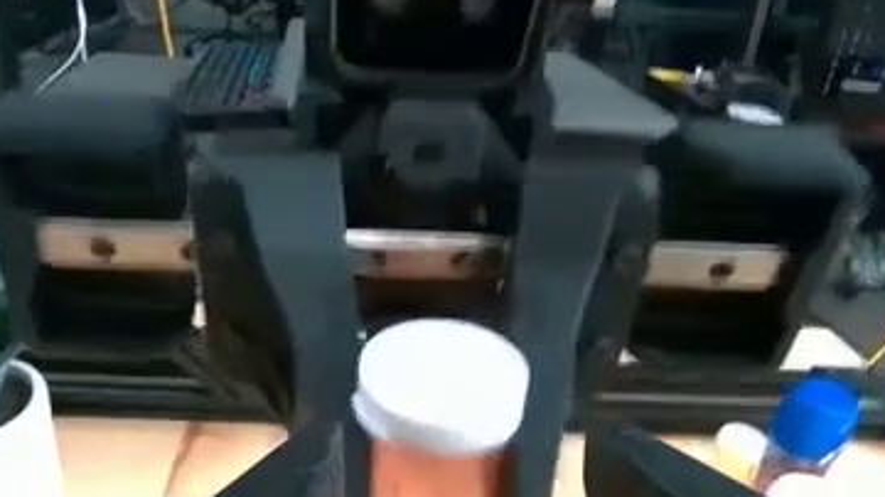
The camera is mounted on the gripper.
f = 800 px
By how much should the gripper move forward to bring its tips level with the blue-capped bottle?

309 mm

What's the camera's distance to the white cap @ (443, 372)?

129 mm

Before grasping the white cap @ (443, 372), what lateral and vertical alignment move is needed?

left by 4 mm, up by 1 mm

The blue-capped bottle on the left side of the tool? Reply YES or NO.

NO

